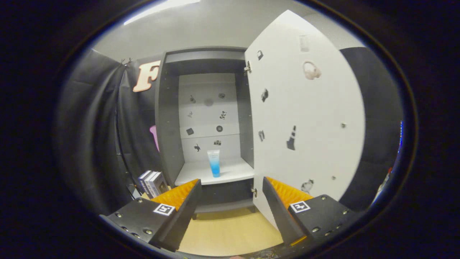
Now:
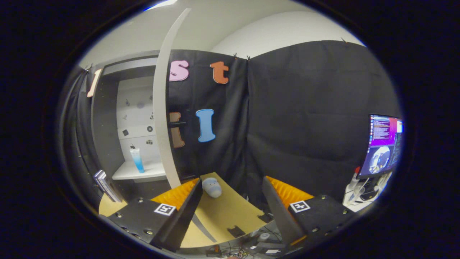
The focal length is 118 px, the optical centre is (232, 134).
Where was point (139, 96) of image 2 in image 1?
[207, 93]
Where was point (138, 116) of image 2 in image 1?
[206, 115]
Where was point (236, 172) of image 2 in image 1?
hidden
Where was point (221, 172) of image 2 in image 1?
hidden
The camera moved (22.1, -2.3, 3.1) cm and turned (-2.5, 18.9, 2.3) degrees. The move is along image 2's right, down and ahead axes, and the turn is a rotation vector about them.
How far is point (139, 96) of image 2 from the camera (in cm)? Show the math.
Match in image 1: (207, 93)
Lens distortion: too large to triangulate
Depth ≈ 56.0 cm
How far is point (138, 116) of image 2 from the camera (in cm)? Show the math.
Match in image 1: (206, 115)
Lens distortion: too large to triangulate
Depth ≈ 57.2 cm
